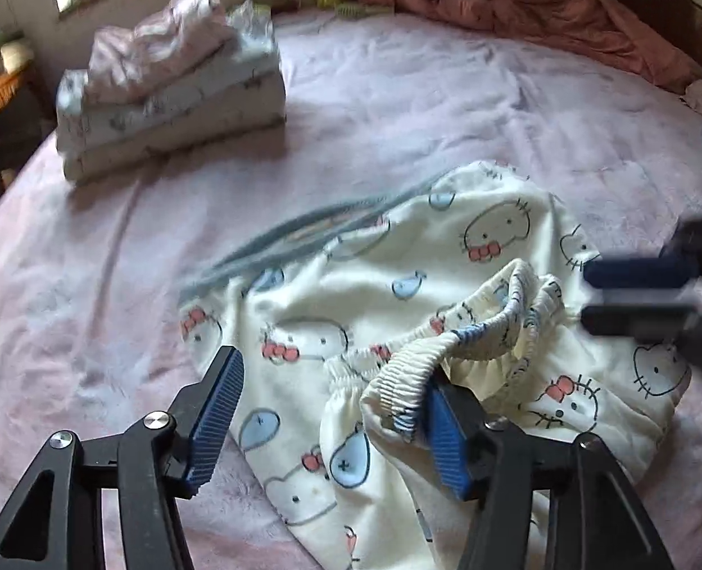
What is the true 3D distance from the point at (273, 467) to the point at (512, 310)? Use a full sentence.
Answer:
A straight line from the point at (273, 467) to the point at (512, 310) would be 0.131 m long.
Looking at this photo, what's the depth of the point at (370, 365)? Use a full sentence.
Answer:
The estimated depth of the point at (370, 365) from the camera is 0.173 m.
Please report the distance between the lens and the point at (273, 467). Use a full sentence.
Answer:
The distance between the lens and the point at (273, 467) is 0.150 m.
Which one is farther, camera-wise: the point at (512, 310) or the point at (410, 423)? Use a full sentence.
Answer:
Of the point at (512, 310) and the point at (410, 423), the camera is farther from the point at (512, 310).
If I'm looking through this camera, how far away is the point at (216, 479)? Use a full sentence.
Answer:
The camera is separated from the point at (216, 479) by 0.144 m.
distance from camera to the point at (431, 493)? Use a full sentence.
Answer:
From the look of it, the point at (431, 493) is 0.106 m from the camera.
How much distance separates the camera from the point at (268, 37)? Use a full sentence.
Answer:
From where the picture was taken, the point at (268, 37) is about 0.310 m away.
